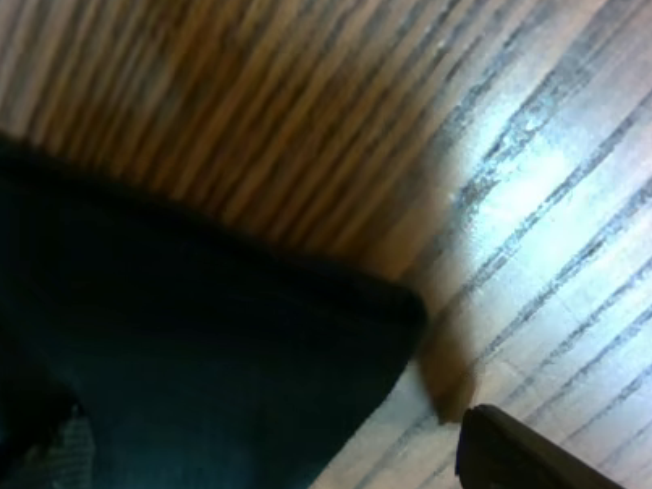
How far is pixel (565, 348) from where the picture was taken in centimetres? Just the number.
9.6

At what distance from the camera does pixel (324, 96) appear in centimetres? Just the number.
6.8

Estimate the camera's range to pixel (292, 442). [centimetres] Just the number.
10.0

Find the distance between pixel (151, 17) and the camera. [centimetres] Just the number.
6.1

